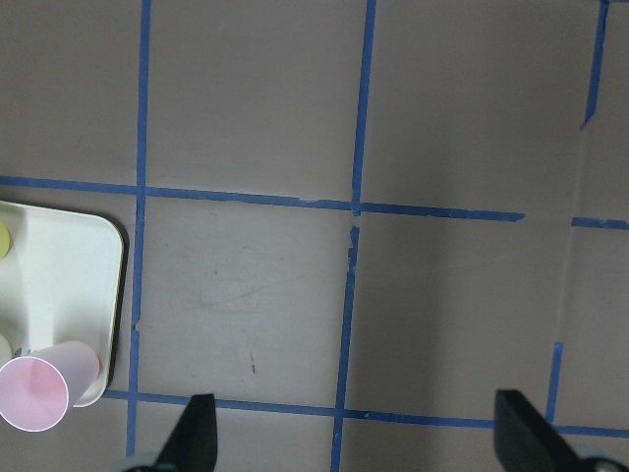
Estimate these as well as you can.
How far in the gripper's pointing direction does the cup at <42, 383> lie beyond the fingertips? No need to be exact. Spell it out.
three hundred two millimetres
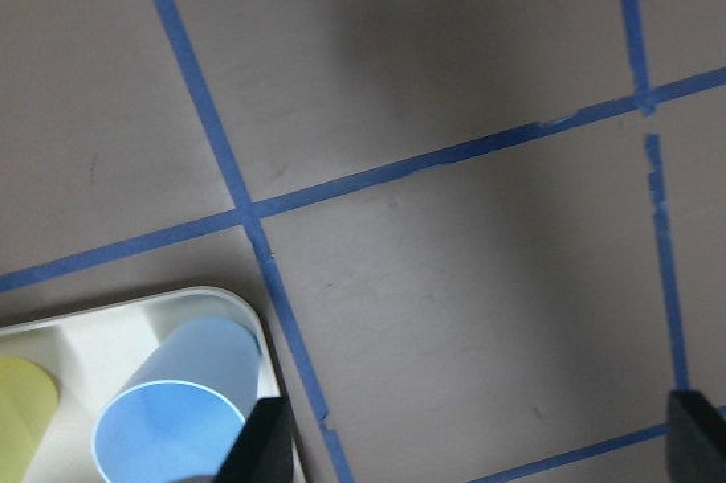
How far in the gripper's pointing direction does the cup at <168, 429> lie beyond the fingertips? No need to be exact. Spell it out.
one hundred seventy-seven millimetres
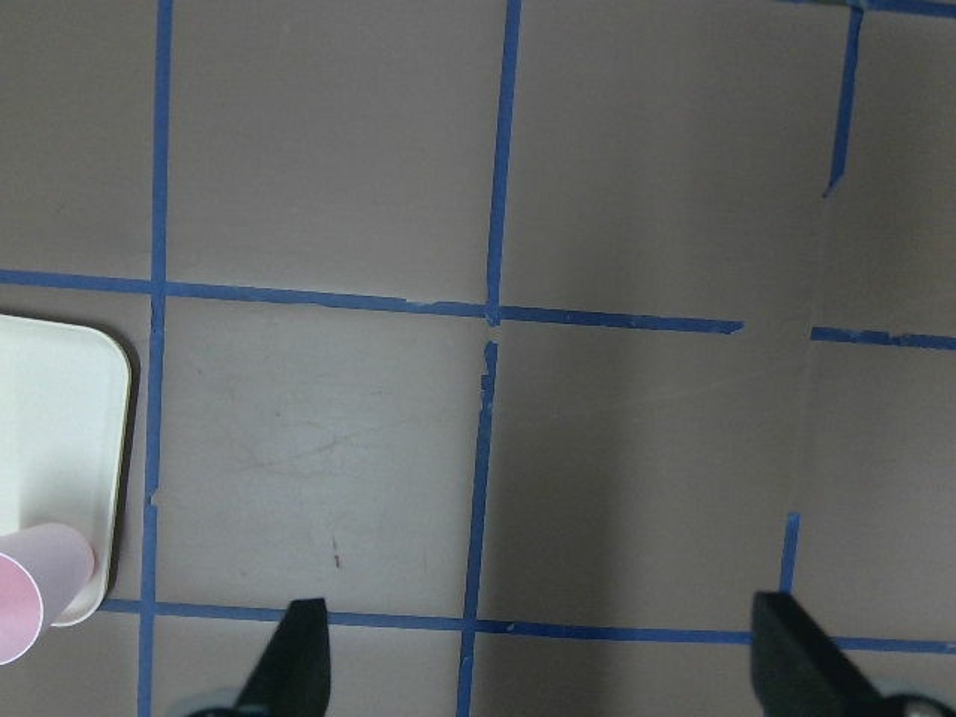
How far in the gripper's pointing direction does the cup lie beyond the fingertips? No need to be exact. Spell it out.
two hundred eighty-three millimetres
